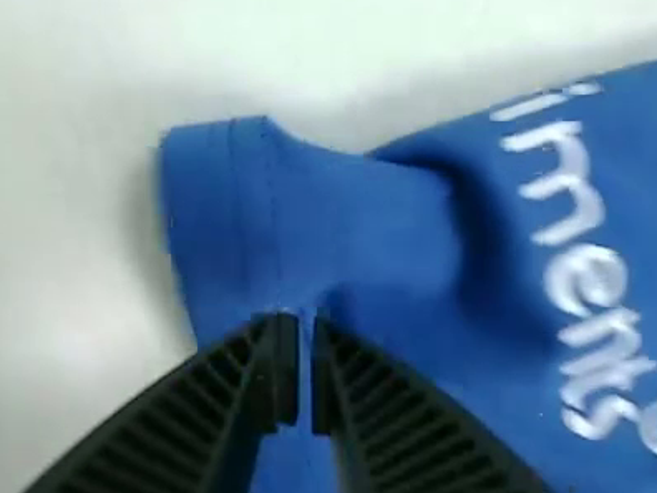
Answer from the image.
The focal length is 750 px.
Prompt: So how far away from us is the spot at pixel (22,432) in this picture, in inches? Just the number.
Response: 7.1

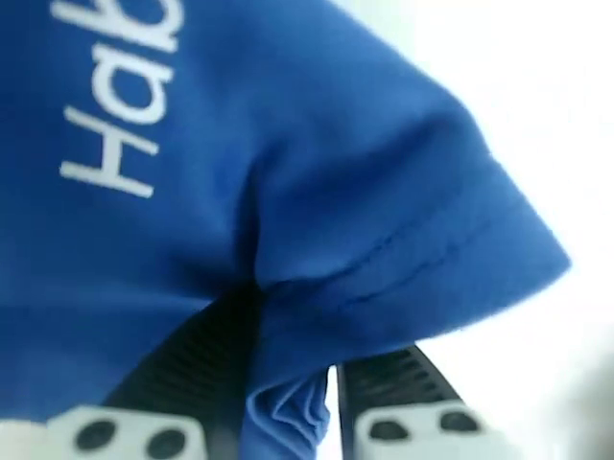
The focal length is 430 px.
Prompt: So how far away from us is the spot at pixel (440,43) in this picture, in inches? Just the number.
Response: 3.5

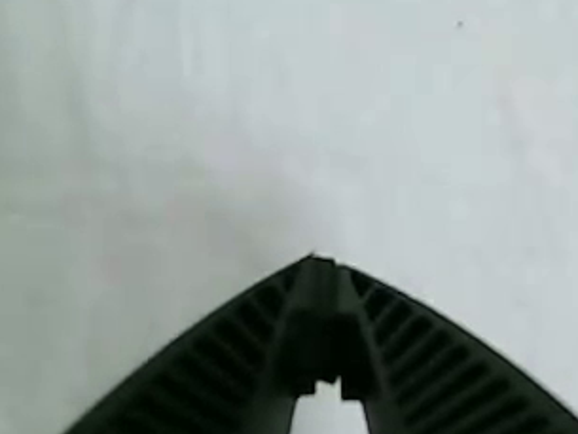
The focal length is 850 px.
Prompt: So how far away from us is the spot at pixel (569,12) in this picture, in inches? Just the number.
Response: 5.6

